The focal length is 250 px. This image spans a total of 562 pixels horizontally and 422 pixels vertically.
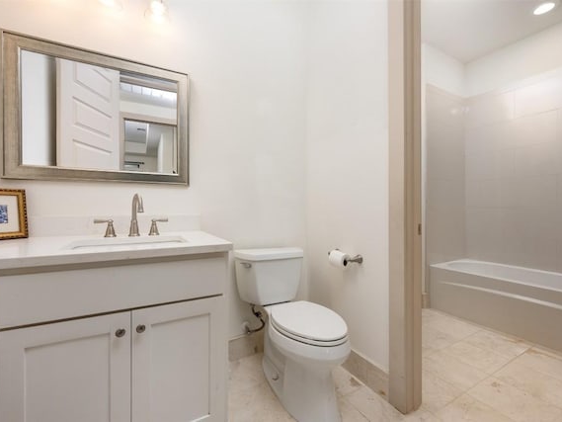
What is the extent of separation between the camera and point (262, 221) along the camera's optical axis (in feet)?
5.50

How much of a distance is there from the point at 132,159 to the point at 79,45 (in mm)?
587

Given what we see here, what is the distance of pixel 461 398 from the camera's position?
1279 millimetres

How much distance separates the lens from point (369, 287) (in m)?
1.36

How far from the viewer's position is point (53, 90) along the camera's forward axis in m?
1.14

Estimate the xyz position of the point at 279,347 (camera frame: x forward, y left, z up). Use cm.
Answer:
(112, 1, -62)

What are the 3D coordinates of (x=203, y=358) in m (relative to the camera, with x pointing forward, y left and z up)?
(0.94, 0.30, -0.57)

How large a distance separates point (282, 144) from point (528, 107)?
7.76ft

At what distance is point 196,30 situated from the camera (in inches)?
57.5

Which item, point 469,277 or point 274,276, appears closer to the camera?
point 274,276

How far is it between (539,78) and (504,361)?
238cm

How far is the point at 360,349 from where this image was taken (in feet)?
4.70

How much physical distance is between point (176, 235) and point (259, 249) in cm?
54

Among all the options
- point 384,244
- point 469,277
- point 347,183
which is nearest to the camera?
point 384,244

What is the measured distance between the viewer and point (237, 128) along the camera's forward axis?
159cm

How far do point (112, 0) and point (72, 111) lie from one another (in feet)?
1.97

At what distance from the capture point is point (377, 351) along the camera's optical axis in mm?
1326

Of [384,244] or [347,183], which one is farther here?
[347,183]

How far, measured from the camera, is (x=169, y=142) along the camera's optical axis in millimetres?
1391

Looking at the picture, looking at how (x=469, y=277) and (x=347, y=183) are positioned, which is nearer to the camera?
(x=347, y=183)

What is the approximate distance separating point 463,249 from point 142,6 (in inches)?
133

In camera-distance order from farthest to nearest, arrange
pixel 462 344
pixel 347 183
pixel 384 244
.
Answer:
pixel 462 344 → pixel 347 183 → pixel 384 244

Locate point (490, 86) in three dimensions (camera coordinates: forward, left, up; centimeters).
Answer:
(258, -211, 126)
